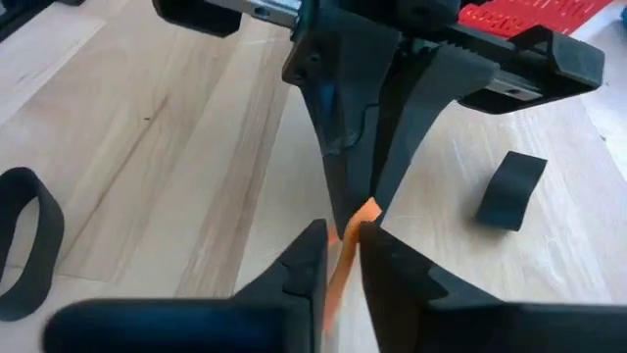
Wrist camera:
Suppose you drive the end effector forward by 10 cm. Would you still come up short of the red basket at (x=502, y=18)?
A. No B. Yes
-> B. Yes
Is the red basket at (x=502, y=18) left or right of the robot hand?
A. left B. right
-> B. right
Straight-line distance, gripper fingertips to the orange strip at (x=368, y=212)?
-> 1.0 cm
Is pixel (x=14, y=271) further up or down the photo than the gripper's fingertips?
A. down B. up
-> A. down
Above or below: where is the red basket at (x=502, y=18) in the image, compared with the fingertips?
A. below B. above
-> B. above
